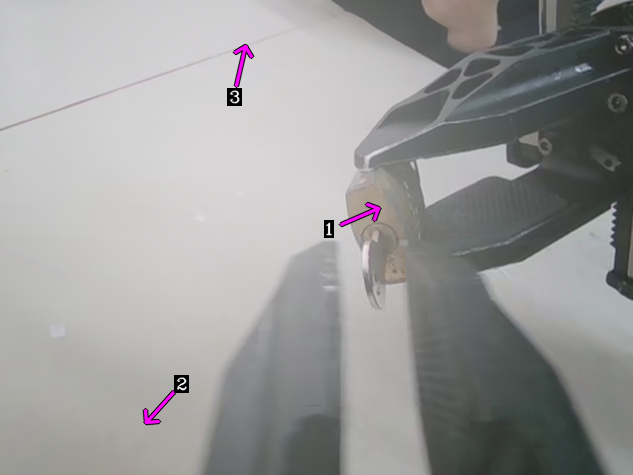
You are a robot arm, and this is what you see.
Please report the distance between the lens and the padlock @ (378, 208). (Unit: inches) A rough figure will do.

Somewhere near 4 inches.

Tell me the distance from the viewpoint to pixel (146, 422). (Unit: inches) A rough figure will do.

Close to 6 inches.

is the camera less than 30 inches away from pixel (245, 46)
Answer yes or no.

Yes.

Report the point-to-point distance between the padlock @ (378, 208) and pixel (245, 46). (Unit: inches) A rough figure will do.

Looks like 14 inches.

